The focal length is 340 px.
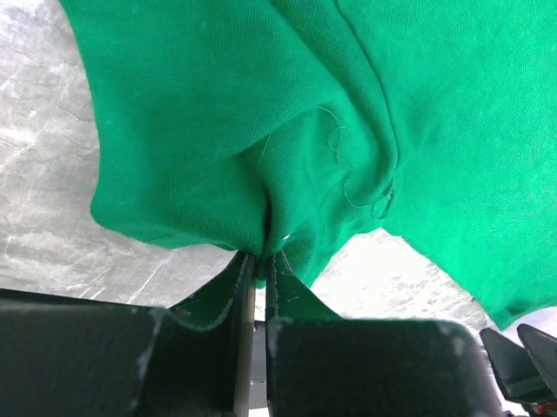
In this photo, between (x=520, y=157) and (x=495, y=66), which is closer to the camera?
(x=495, y=66)

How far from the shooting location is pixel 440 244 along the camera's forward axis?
239 millimetres

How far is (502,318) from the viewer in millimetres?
406

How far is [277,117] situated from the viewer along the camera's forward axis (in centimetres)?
11.6

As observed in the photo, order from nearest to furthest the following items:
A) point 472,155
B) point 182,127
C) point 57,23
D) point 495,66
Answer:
point 57,23 < point 182,127 < point 495,66 < point 472,155

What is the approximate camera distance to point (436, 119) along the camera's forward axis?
15.7cm

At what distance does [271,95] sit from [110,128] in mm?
54

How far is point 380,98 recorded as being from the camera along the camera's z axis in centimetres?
13.7

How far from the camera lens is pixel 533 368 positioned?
0.387 meters

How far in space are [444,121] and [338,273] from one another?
4.32 inches

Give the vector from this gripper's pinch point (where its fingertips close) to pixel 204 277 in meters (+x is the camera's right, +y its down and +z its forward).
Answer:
(-0.033, 0.018, 0.030)

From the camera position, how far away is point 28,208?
121mm

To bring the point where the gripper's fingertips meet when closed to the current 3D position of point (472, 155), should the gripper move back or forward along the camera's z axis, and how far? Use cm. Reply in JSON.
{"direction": "forward", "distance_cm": 3.7}

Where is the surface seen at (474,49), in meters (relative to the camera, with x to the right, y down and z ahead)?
(0.081, -0.066, 0.139)

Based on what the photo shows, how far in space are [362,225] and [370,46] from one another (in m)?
0.093

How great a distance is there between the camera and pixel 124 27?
94 mm

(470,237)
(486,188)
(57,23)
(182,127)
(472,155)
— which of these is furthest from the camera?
(470,237)

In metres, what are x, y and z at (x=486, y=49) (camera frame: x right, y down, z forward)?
(0.087, -0.068, 0.140)

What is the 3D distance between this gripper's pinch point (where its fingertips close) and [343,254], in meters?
0.075

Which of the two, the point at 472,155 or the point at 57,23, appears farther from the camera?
the point at 472,155

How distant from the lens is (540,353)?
342 mm

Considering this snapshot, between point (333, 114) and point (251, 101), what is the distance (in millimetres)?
36

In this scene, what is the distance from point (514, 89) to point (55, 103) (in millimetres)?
193

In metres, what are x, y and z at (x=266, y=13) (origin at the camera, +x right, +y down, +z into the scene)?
(-0.003, -0.059, 0.102)

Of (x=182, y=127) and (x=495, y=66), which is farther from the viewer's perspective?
(x=495, y=66)

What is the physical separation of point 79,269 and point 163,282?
39 millimetres

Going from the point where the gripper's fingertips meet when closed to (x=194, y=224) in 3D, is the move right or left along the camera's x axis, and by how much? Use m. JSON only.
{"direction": "left", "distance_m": 0.025}
